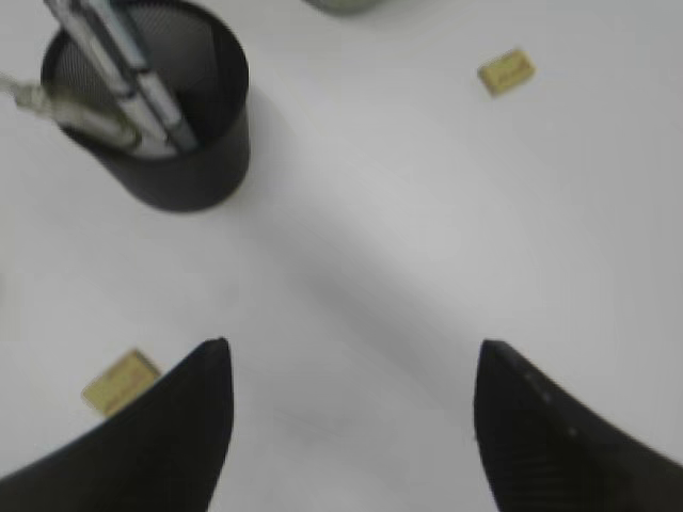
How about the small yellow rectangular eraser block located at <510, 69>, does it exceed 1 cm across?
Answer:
yes
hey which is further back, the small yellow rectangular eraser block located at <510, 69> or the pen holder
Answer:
the small yellow rectangular eraser block
